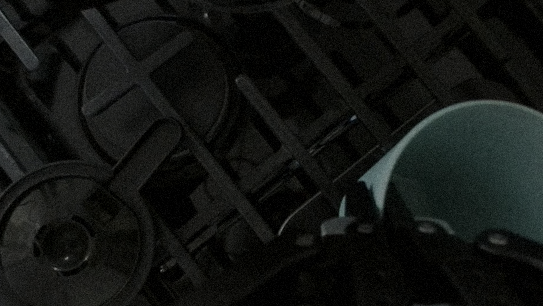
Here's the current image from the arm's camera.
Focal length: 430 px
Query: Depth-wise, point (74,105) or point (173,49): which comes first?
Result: Point (173,49).
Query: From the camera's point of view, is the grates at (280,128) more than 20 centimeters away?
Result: Yes.
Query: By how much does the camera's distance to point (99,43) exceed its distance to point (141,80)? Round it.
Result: 7 centimeters.
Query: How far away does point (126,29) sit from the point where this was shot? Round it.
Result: 33 centimeters.
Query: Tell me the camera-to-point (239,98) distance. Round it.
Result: 34 centimeters.
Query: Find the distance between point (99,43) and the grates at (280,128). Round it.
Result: 18 centimeters.
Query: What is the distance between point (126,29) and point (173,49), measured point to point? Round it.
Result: 6 centimeters.
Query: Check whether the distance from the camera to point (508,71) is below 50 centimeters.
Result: Yes.
